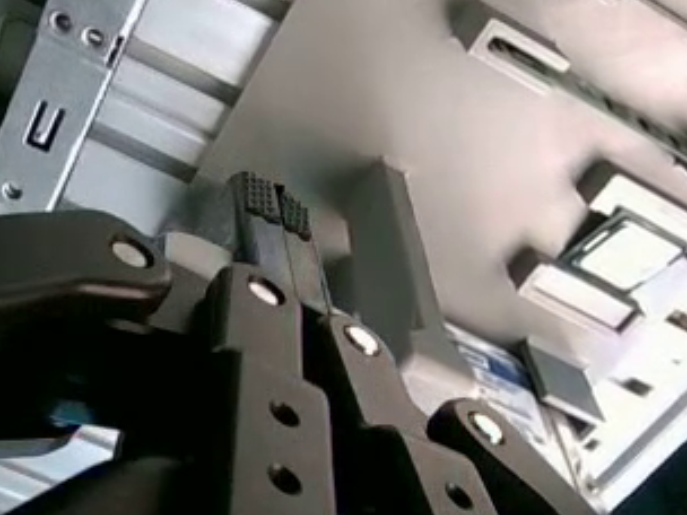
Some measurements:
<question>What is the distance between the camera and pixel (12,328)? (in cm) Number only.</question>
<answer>9.7</answer>
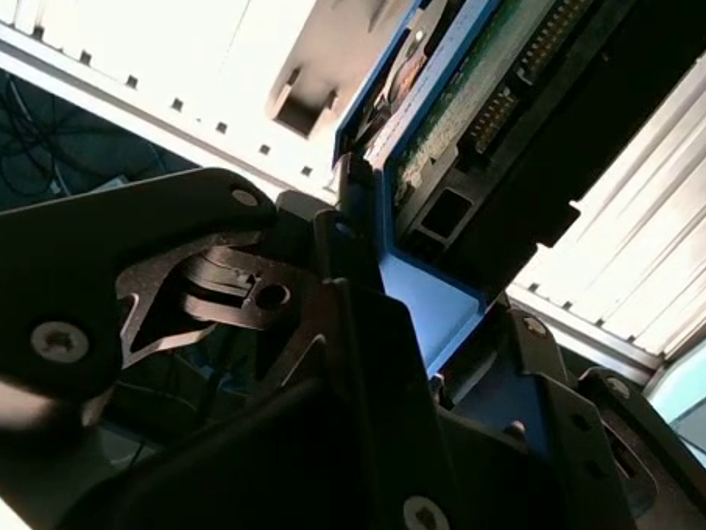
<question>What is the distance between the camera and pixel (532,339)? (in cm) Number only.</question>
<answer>12.4</answer>
